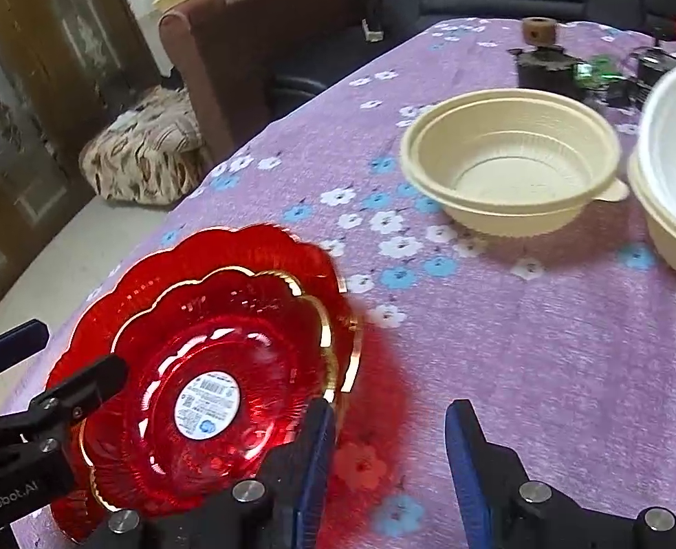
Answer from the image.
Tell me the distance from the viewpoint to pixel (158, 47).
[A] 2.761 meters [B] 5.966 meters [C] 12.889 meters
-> [A]
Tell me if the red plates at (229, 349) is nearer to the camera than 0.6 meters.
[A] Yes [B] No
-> [A]
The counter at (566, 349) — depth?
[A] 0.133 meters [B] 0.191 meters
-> [B]
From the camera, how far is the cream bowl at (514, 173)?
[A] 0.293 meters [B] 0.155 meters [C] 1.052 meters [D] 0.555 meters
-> [A]
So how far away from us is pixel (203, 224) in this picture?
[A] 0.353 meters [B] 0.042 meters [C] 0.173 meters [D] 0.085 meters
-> [A]
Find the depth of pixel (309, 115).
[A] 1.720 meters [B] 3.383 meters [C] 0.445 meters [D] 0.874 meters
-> [C]
